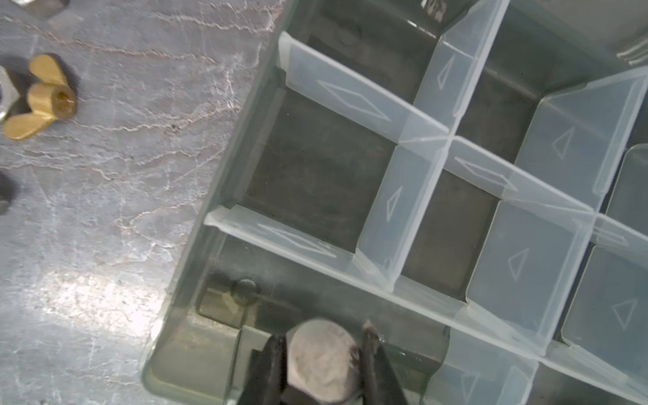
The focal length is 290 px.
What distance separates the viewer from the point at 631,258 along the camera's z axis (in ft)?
0.568

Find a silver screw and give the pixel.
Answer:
(322,364)

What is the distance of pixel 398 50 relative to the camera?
6.39 inches

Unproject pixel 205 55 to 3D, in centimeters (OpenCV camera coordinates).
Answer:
(-6.2, -7.1, 14.9)

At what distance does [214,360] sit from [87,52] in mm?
151

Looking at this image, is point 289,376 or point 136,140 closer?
point 289,376

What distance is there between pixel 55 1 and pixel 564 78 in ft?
0.849

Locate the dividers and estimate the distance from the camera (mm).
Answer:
(405,206), 126 mm

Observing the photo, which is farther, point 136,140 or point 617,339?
point 617,339

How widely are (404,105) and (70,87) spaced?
0.159 metres

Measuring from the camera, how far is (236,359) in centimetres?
14.0

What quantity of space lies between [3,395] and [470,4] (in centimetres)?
28.9

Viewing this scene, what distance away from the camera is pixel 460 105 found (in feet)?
0.373

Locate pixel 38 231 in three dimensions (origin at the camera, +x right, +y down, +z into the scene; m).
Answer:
(-0.142, 0.013, 0.144)

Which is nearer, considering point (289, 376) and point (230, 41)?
point (289, 376)

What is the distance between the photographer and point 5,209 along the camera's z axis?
13.9 cm

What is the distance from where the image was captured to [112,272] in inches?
5.95

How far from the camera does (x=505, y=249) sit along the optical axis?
165 millimetres

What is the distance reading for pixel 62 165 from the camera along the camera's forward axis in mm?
143
